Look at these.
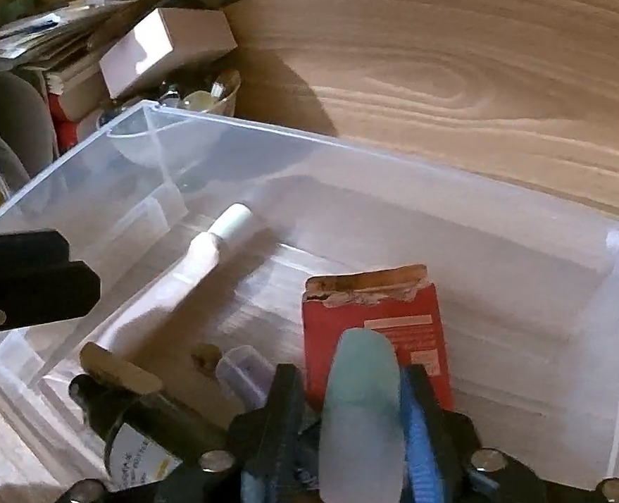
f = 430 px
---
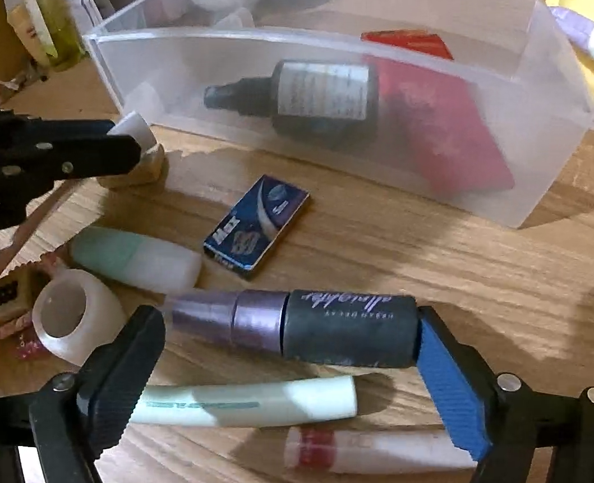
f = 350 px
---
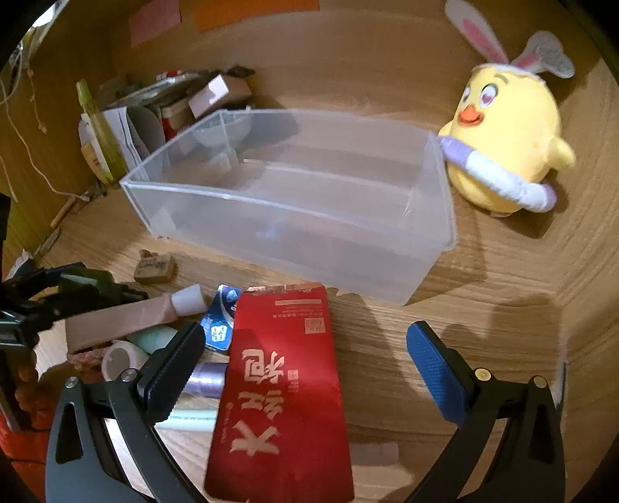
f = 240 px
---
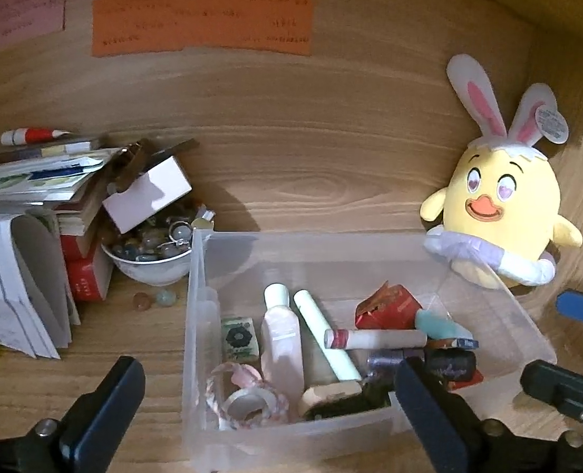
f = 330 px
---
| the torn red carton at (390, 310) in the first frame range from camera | 165 mm |
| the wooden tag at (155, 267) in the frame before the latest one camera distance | 184 mm |
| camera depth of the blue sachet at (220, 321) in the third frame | 154 mm |
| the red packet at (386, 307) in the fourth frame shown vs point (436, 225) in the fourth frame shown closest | the red packet at (386, 307) in the fourth frame shown |
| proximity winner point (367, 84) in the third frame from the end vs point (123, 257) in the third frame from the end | point (367, 84) in the third frame from the end |
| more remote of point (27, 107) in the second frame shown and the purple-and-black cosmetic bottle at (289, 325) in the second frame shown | point (27, 107) in the second frame shown |
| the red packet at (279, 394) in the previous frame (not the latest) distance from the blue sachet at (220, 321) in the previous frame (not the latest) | 79 mm |
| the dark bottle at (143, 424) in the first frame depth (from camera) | 128 mm |
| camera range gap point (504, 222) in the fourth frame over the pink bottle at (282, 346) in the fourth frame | 58 mm |
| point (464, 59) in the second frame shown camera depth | 221 mm |
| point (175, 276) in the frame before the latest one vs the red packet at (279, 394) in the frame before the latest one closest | the red packet at (279, 394) in the frame before the latest one |
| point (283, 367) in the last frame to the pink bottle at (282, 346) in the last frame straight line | 18 mm |
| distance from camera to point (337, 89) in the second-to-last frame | 281 mm |
